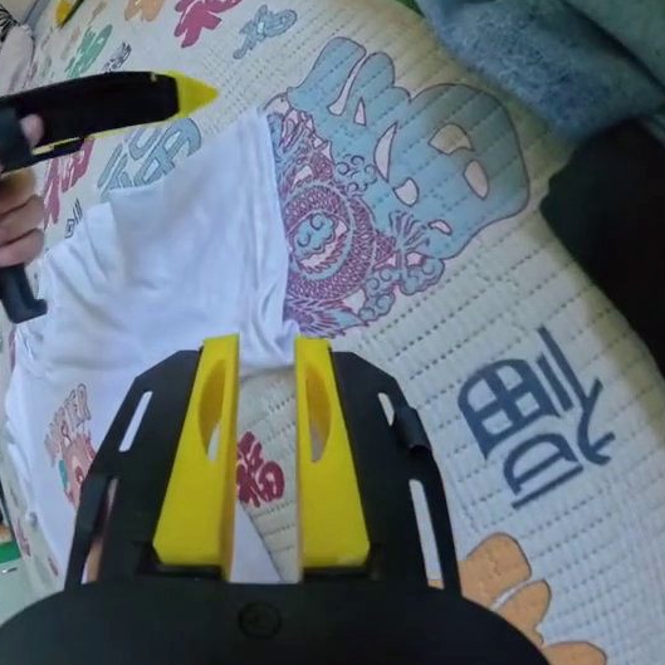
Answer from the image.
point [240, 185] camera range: 21.3cm.
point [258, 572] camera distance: 20.1cm.
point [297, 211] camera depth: 19.4cm.
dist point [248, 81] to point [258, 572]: 34.2cm.
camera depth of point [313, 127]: 19.1cm.
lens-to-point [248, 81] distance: 21.4cm.
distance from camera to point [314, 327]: 18.7cm.
